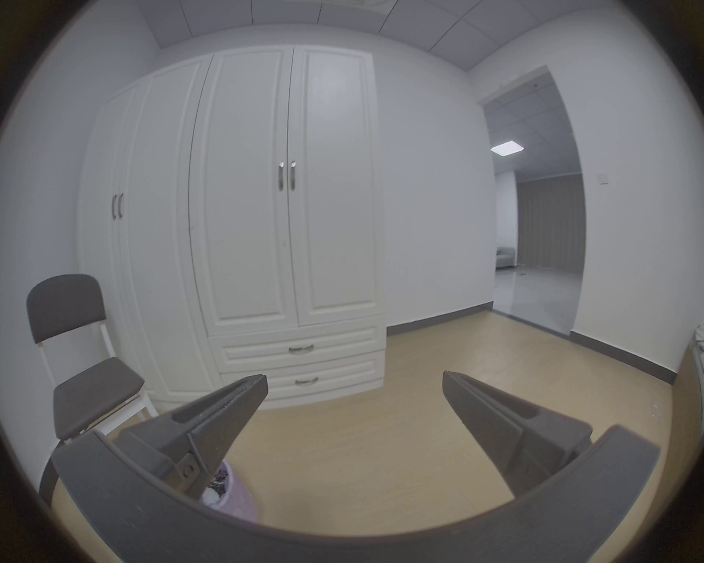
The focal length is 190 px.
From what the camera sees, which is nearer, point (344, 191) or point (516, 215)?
point (344, 191)

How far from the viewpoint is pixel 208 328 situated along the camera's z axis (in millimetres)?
662

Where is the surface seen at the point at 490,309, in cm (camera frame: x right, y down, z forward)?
(160.5, 31.9, 191.2)

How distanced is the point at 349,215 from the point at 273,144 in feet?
1.38

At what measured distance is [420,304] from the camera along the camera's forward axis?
1608 mm

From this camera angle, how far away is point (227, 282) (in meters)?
0.66

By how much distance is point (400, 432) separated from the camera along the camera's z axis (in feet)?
2.21

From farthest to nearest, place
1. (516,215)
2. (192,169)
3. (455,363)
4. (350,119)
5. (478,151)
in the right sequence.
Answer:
(516,215)
(478,151)
(455,363)
(350,119)
(192,169)

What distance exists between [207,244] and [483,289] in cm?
234.7

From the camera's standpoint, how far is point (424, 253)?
152.3 centimetres

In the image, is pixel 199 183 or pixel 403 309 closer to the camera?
pixel 199 183

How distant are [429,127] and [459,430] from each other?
213.4 centimetres

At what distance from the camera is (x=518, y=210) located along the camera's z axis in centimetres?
383.0

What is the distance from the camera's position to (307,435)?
26.66 inches

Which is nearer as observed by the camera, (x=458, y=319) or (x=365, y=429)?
(x=365, y=429)

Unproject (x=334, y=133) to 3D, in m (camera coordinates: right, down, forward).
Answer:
(-0.071, -0.609, 0.660)

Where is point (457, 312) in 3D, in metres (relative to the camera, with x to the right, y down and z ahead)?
(1.056, 0.302, 1.762)

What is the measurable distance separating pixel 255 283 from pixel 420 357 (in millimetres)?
1118

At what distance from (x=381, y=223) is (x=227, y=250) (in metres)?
0.63

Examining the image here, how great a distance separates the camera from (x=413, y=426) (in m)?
0.70

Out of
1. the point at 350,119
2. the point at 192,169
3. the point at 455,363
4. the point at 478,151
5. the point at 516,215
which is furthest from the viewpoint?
the point at 516,215

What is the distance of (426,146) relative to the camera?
1345mm

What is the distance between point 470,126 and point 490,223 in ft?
3.52
